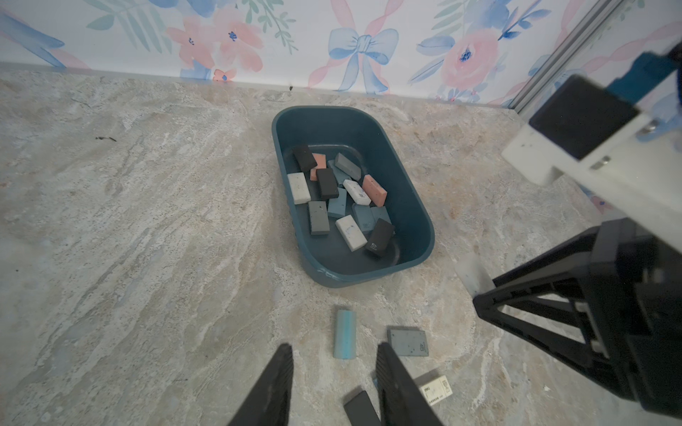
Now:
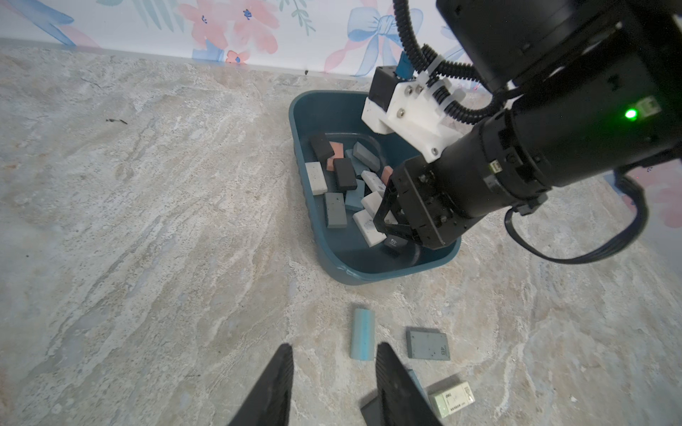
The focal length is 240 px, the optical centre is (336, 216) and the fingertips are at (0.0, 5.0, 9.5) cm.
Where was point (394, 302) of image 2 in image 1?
[375, 303]
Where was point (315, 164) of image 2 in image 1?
[299, 175]
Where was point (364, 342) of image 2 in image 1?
[346, 341]
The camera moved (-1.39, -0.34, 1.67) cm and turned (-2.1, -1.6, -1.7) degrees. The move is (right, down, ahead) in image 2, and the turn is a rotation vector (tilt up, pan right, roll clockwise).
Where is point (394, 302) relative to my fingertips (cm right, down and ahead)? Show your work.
Same point in image 1: (375, 303)
Lens distortion: small
With the camera's turn undone = (375, 303) rotated by (2.1, 1.6, 1.7) degrees = (379, 295)
Shift in x = 379 - 394 = -15 px
Pixels from centre = 379 - 336 = 43 px
Depth = (focal length * move right - pixels from centre * move ahead) / shift = (240 * (-1.39) - 43 * 1.67) / (-15) = (-333.6 - 71.81) / (-15) = -405.41 / (-15) = 27.0 cm
Right of the camera ≈ 6.6 cm
Down from the camera ≈ 9.1 cm
From the fingertips = (right, down, depth) - fingertips = (6.6, 9.1, 27.0) - (0.0, 5.0, 9.5) = (6.6, 4.1, 17.5) cm
Between the fingers? no
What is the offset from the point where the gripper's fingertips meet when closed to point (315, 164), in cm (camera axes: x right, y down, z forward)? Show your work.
Same point in image 1: (299, 175)
Lens distortion: small
With the camera's turn undone = (299, 175) rotated by (2.1, 1.6, 1.7) degrees = (307, 165)
Shift in x = 307 - 315 = -8 px, too small to triangulate
Depth by eye ≈ 32.6 cm
Right of the camera ≈ -2.8 cm
Down from the camera ≈ -6.6 cm
From the fingertips = (right, down, depth) - fingertips = (-2.8, -6.6, 32.6) - (0.0, 5.0, 9.5) = (-2.8, -11.6, 23.1) cm
Between the fingers? no
